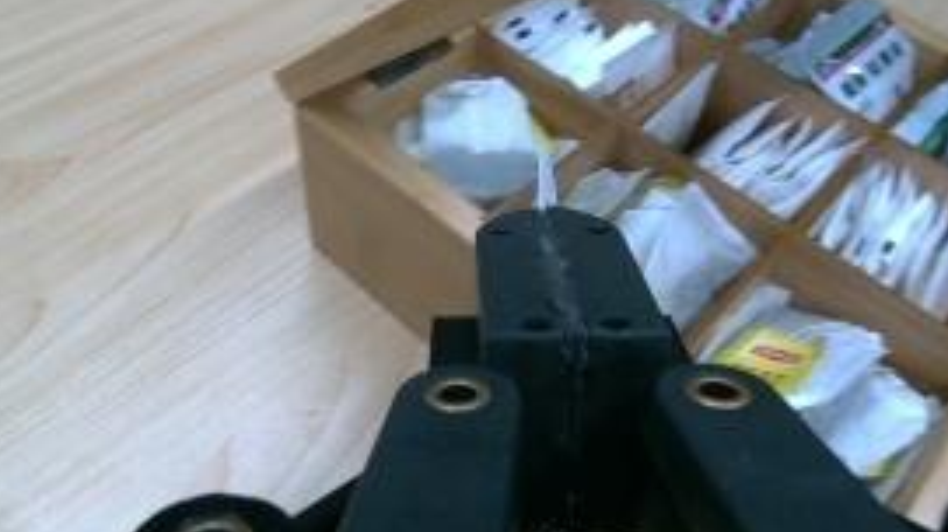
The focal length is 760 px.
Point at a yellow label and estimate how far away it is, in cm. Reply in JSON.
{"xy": [774, 355], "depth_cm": 22.4}
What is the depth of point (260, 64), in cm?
37.4
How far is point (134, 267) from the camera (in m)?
0.295
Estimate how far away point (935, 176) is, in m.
0.264
